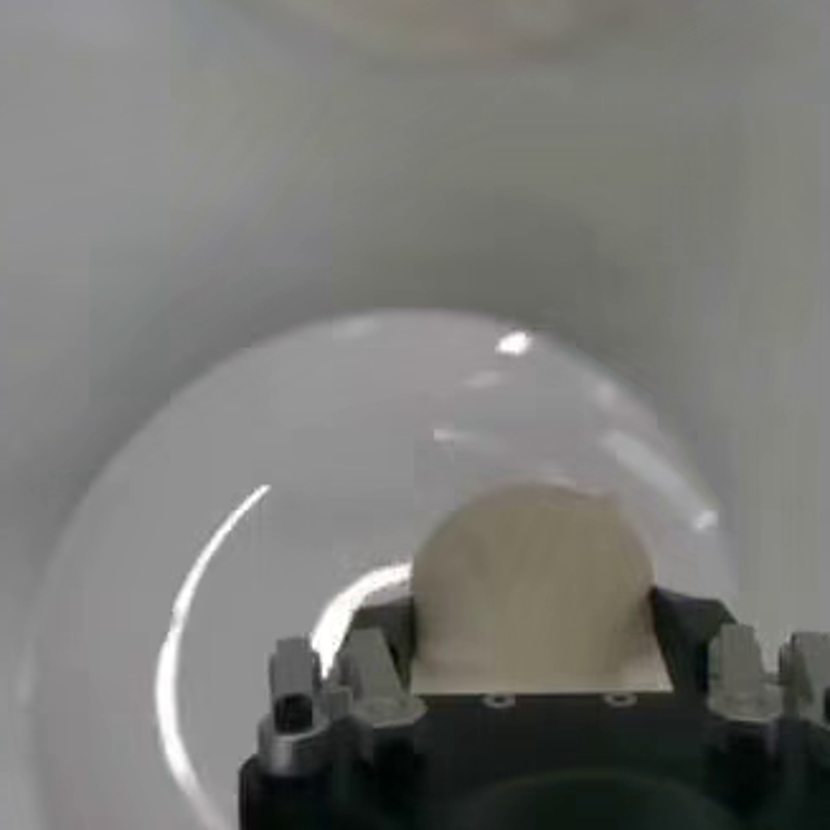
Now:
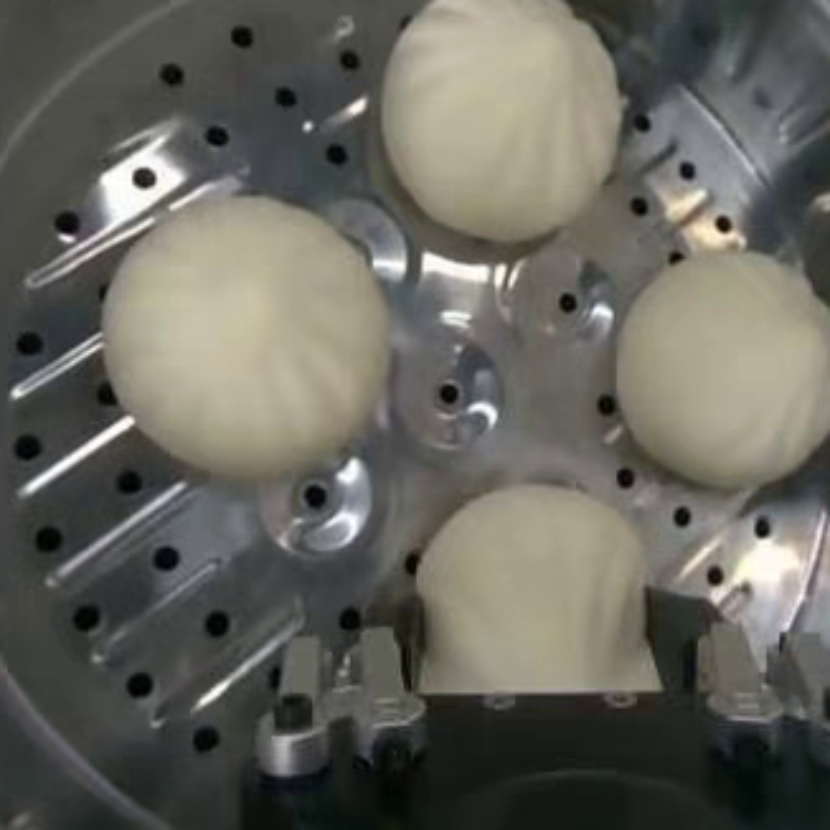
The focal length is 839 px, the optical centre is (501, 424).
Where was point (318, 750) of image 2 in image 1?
on the gripper
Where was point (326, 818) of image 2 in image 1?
on the gripper
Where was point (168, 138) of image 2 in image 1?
out of view
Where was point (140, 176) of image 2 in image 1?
out of view
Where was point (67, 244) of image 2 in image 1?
out of view
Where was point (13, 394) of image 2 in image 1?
out of view
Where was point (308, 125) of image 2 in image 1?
out of view
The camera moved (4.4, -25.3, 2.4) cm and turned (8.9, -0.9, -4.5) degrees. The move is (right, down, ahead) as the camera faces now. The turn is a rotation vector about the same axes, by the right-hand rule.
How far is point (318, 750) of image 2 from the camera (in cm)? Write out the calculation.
Match in image 1: it moves with the camera, so can't triangulate
Depth ~ 14.5 cm
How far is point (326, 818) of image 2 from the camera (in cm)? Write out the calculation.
Match in image 1: it moves with the camera, so can't triangulate
Depth ~ 13.5 cm
